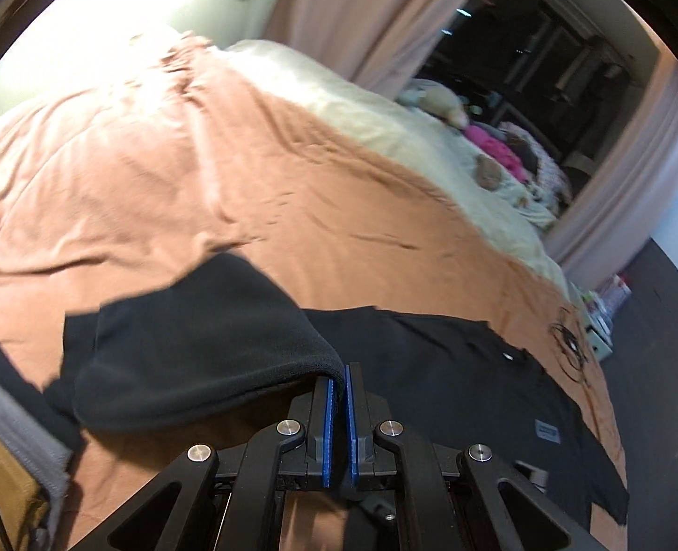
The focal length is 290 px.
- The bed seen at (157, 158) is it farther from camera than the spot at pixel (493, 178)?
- nope
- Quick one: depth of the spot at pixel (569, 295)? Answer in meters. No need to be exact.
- 0.83 meters
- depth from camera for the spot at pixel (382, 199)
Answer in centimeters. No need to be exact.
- 62 centimeters
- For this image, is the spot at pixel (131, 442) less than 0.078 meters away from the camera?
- nope
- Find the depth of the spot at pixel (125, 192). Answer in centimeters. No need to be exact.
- 26 centimeters
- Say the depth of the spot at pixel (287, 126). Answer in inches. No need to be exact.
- 22 inches
